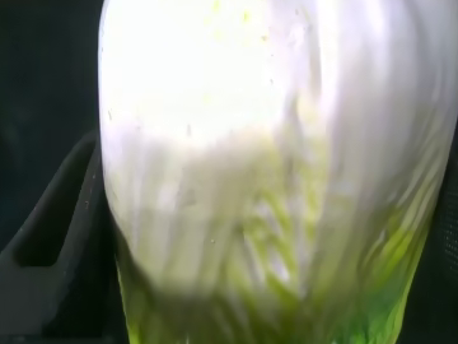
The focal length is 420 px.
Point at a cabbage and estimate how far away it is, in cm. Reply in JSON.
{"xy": [281, 143], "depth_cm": 7.5}
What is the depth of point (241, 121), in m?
0.07
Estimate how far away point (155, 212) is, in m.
0.08
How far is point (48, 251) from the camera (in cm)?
8.2
